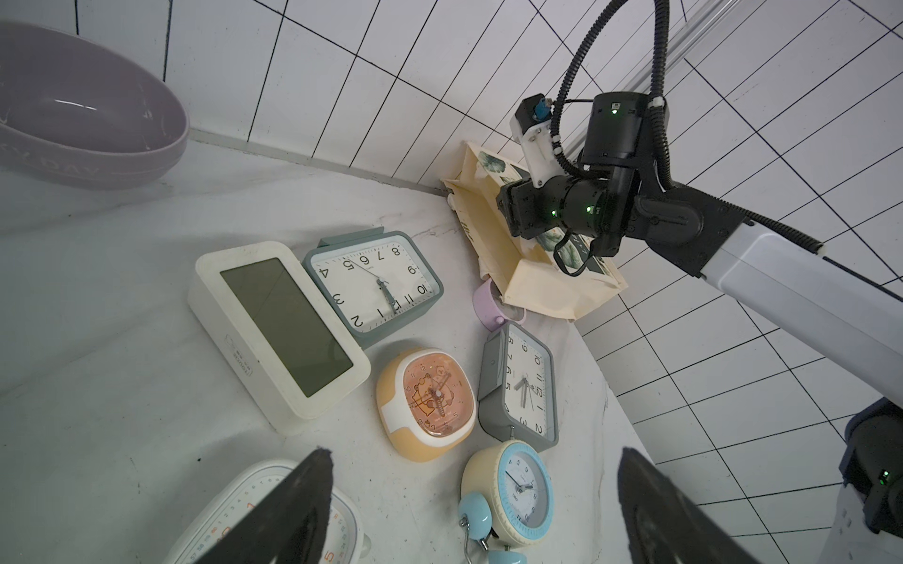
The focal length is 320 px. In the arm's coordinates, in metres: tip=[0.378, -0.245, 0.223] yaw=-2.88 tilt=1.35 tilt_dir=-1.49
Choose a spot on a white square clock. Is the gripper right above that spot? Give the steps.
White square clock: pixel (293, 353)
Where the gripper would land: (267, 558)
Gap right in the picture ≈ -0.041 m (as if seen from straight overhead; perspective puts the point's pixel right of the landing spot)
Gap up in the picture ≈ 0.103 m
Picture right, in the arm's axes = (cos(yaw), sin(yaw)) = (cos(-2.88), sin(-2.88)) = (-0.966, -0.259)
Picture up, in the arm's axes = (-sin(yaw), cos(yaw)) = (0.259, -0.966)
Move = gap right × picture right + gap up × picture up = -0.041 × (-0.966, -0.259) + 0.103 × (0.259, -0.966) = (0.066, -0.089) m
New position = tip + move = (0.378, -0.245) + (0.066, -0.089) = (0.444, -0.334) m
Distance to move = √(0.066² + (-0.089)²) = 0.111 m
Lined up (within 0.02 m)? 0.111 ≥ 0.02, so no
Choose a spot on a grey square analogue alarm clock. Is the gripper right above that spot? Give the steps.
Grey square analogue alarm clock: pixel (518, 412)
Where the gripper would land: (267, 558)
Gap right in the picture ≈ 0.217 m
Gap up in the picture ≈ 0.145 m
Picture right, in the arm's axes = (cos(yaw), sin(yaw)) = (cos(-2.88), sin(-2.88)) = (-0.966, -0.259)
Picture up, in the arm's axes = (-sin(yaw), cos(yaw)) = (0.259, -0.966)
Move = gap right × picture right + gap up × picture up = 0.217 × (-0.966, -0.259) + 0.145 × (0.259, -0.966) = (-0.172, -0.196) m
New position = tip + move = (0.378, -0.245) + (-0.172, -0.196) = (0.206, -0.441) m
Distance to move = √((-0.172)² + (-0.196)²) = 0.261 m
Lined up (within 0.02 m)? 0.261 ≥ 0.02, so no
